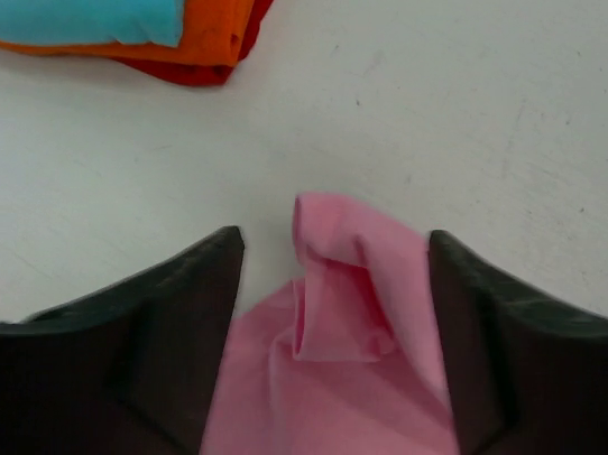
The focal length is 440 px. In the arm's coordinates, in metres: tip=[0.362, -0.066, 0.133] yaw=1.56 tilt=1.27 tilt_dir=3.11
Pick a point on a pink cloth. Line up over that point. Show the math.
Pink cloth: at (331, 365)
Spot straight below the gripper: (329, 287)
Gap right in the picture ≈ 0.002 m
Gap up in the picture ≈ -0.039 m
Picture right, in the arm's axes = (cos(yaw), sin(yaw)) = (cos(1.56), sin(1.56)) = (0.011, 1.000)
Picture up, in the arm's axes = (-sin(yaw), cos(yaw)) = (-1.000, 0.011)
Move = gap right × picture right + gap up × picture up = 0.002 × (0.011, 1.000) + (-0.039) × (-1.000, 0.011) = (0.039, 0.002) m
Goal = tip + move = (0.362, -0.066) + (0.039, 0.002) = (0.401, -0.064) m
Distance to move = √(0.039² + 0.002²) = 0.039 m
Lined up before the move (within 0.02 m)? 0.039 ≥ 0.02, so no
